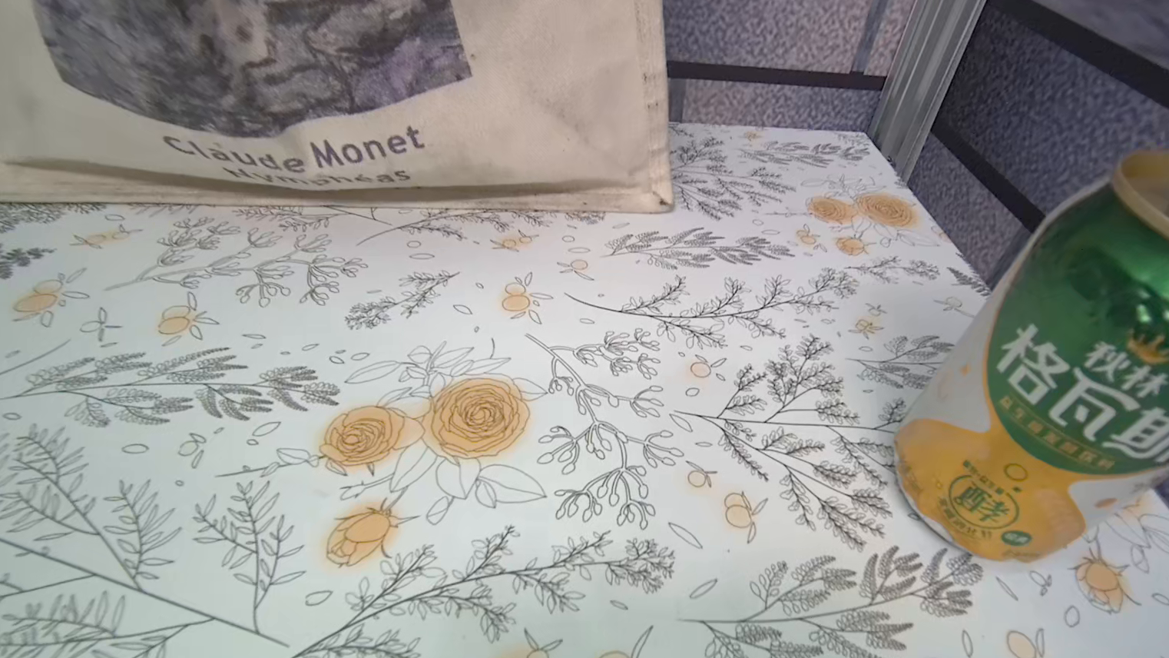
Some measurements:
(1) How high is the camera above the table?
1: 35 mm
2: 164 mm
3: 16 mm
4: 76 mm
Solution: 2
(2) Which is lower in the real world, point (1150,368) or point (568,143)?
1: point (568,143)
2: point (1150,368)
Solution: 1
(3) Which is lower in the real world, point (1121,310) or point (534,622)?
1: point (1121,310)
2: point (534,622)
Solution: 2
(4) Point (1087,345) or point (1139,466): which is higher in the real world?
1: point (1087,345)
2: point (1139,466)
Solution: 1
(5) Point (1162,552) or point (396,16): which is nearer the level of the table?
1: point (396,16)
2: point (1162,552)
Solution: 2
